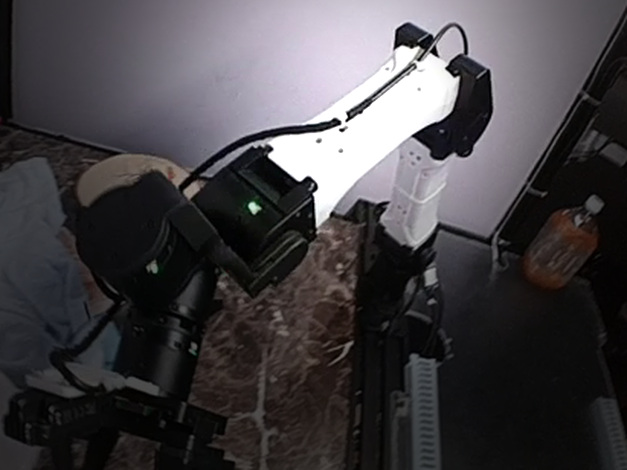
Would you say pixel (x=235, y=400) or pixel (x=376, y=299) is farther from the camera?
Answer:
pixel (x=376, y=299)
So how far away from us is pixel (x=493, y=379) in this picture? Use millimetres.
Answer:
746 mm
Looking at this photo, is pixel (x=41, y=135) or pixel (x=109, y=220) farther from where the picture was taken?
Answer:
pixel (x=41, y=135)
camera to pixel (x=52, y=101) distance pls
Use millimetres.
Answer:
907 mm
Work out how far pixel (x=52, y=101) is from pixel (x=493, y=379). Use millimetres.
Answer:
928 mm
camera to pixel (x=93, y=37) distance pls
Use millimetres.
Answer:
820 mm
